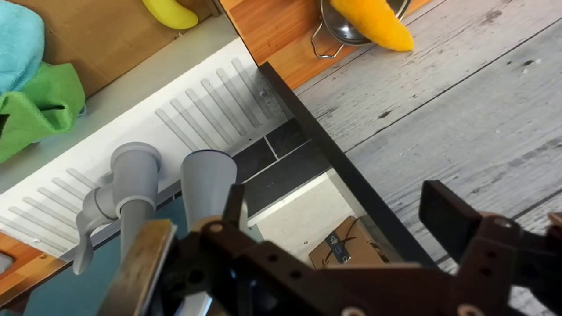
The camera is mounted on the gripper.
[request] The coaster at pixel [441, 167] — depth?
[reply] I can't answer that: there isn't a coaster in the photo.
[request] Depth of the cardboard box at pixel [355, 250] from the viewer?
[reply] It's about 1438 mm away.
